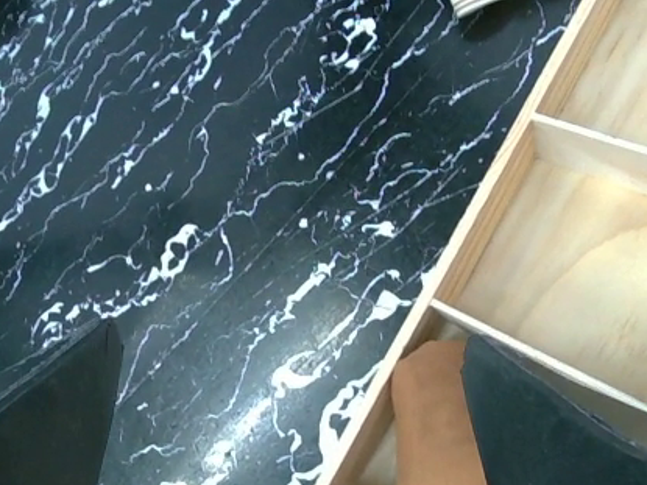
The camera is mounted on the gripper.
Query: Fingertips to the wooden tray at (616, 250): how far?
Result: ~24.4 centimeters.
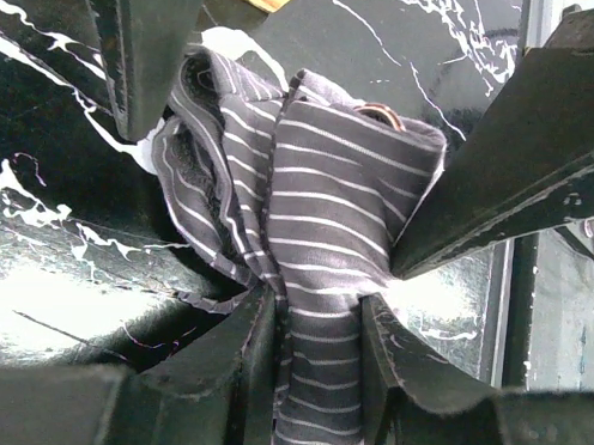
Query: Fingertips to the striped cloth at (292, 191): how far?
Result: ~4.1 centimeters.
